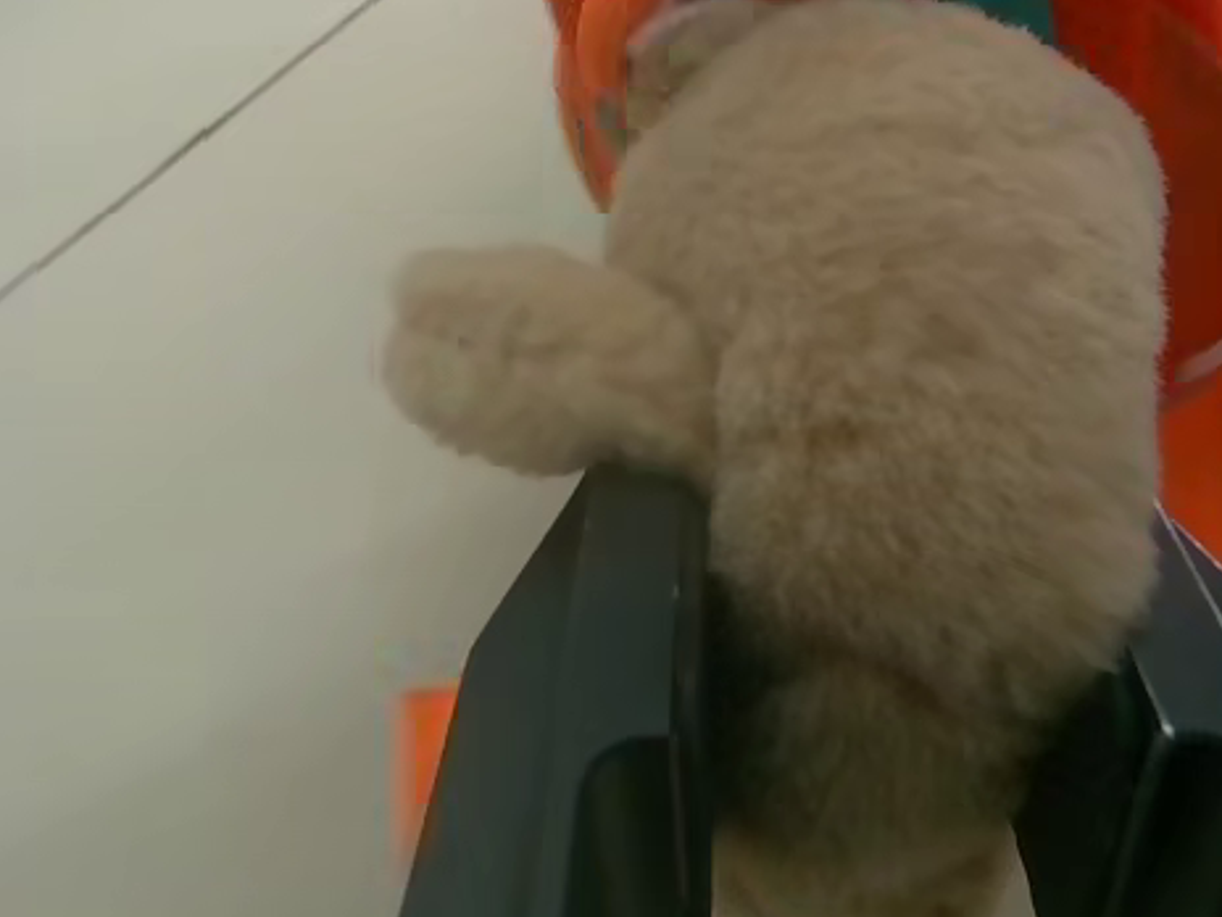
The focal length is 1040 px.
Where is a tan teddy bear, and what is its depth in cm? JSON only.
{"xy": [873, 306], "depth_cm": 6.7}
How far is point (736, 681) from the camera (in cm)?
6.7
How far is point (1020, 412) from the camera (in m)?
0.063
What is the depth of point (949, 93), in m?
0.071
